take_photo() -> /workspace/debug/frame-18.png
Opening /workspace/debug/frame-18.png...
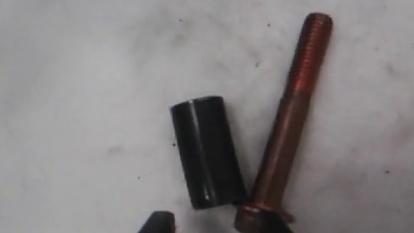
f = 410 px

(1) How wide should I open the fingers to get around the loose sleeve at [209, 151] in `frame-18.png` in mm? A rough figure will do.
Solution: That'd be about 17 mm.
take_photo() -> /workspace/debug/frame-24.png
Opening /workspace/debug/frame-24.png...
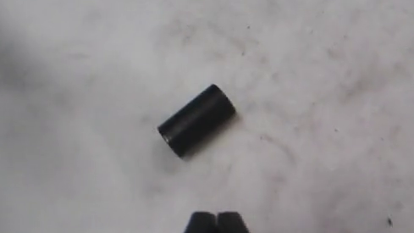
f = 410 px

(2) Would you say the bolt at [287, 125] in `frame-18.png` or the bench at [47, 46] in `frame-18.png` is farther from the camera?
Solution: I think the bench.
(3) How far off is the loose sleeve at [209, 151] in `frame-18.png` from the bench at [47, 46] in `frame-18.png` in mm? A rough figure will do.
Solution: Straight line: 74 mm.
